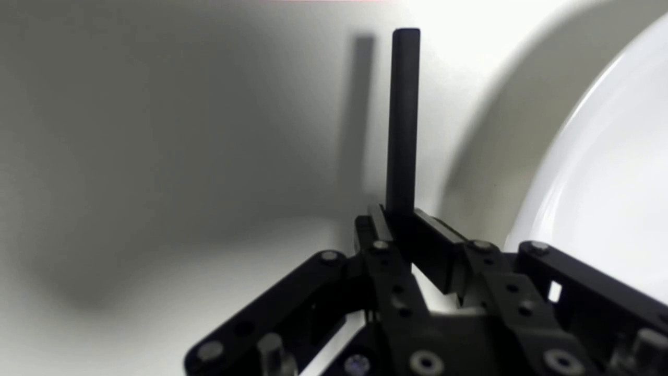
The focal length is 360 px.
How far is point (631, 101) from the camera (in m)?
0.169
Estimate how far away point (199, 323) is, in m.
0.200
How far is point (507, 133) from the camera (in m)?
0.174
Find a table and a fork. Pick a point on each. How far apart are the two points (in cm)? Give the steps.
Table: pixel (94, 334), depth ≈ 19.4 cm
Fork: pixel (403, 120), depth ≈ 14.4 cm
Difference in the image plane ≈ 19.0 cm
Depth difference = 19.4 - 14.4 = 5.0 cm
Straight-line distance = sqrt(difference in the image plane^2 + depth difference^2) = sqrt(19.0^2 + 5.0^2) = 19.6 cm
